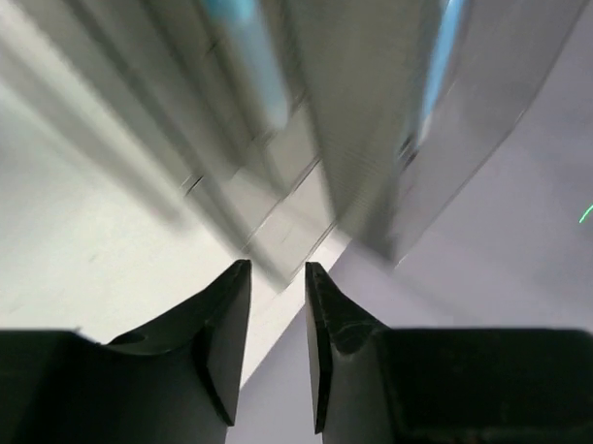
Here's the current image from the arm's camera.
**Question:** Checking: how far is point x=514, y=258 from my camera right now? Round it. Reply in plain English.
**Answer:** In this image, the depth of point x=514, y=258 is roughly 0.65 m.

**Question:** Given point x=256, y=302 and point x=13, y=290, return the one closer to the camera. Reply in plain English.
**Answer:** Of point x=256, y=302 and point x=13, y=290, the one in front from the camera's view is point x=13, y=290.

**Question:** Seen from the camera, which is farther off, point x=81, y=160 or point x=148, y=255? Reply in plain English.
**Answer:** Ranking point x=81, y=160 and point x=148, y=255 by depth, the farther comes out as point x=148, y=255.

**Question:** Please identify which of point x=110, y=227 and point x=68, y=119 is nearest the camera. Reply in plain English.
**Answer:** For point x=110, y=227 versus point x=68, y=119, closer to the camera is point x=68, y=119.

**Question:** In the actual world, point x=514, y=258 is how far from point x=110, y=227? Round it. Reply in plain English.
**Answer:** Point x=514, y=258 and point x=110, y=227 sit about 0.63 m from each other.

